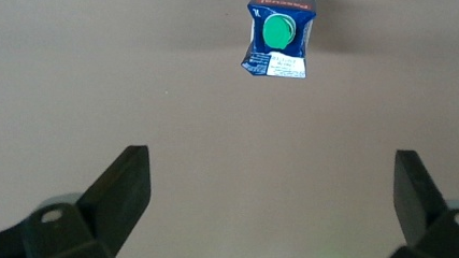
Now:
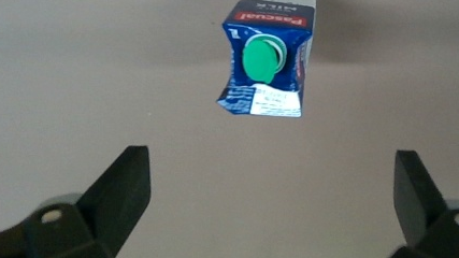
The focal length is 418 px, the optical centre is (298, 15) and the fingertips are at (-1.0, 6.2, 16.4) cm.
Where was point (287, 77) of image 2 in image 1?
[296, 47]
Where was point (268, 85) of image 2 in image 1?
[281, 52]
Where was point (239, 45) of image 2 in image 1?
[259, 21]
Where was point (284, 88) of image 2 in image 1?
[293, 55]
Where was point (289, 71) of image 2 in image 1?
[298, 42]
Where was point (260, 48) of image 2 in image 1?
[277, 23]
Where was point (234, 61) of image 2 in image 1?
[256, 33]
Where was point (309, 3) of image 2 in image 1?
out of view
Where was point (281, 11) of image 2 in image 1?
out of view
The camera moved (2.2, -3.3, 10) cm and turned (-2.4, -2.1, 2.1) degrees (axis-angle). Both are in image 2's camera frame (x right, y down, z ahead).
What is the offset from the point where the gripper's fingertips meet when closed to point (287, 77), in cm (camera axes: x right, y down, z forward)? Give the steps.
In image 1: (296, 47)
Lens distortion: small
Without the rotation = (296, 47) rotated by (2.4, 2.1, -2.1) degrees = (312, 29)
Disparity in y = 29 - 77 = -48 px
Pixels from centre = 29 - 15 = 14 px
Depth = (focal length * move down - pixels from centre * move ahead) / disparity = (418 * (-3.3) - 14 * 10) / (-48) = (-1379.4 - 140) / (-48) = -1519.4 / (-48) = 31.7 cm
Right of the camera = (x - centre x) * depth / focal length = (287 - 298) * 31.7 / 418 = -0.8 cm
Down from the camera = (y - centre y) * depth / focal length = (77 - 15) * 31.7 / 418 = 4.7 cm
From the fingertips = (right, down, depth) - fingertips = (-0.8, 4.7, 31.7) - (-1.0, 6.2, 16.4) = (0.2, -1.5, 15.3) cm
Between the fingers? no
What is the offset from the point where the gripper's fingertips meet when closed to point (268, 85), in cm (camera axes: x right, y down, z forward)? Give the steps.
In image 1: (281, 52)
Lens distortion: small
Without the rotation = (281, 52) rotated by (2.4, 2.1, -2.1) degrees = (297, 35)
Disparity in y = 35 - 85 = -50 px
Pixels from centre = 35 - 15 = 20 px
Depth = (focal length * move down - pixels from centre * move ahead) / disparity = (418 * (-3.3) - 20 * 10) / (-50) = (-1379.4 - 200) / (-50) = -1579.4 / (-50) = 31.6 cm
Right of the camera = (x - centre x) * depth / focal length = (268 - 298) * 31.6 / 418 = -2.3 cm
Down from the camera = (y - centre y) * depth / focal length = (85 - 15) * 31.6 / 418 = 5.3 cm
From the fingertips = (right, down, depth) - fingertips = (-2.3, 5.3, 31.6) - (-1.0, 6.2, 16.4) = (-1.3, -0.9, 15.2) cm
Between the fingers? no
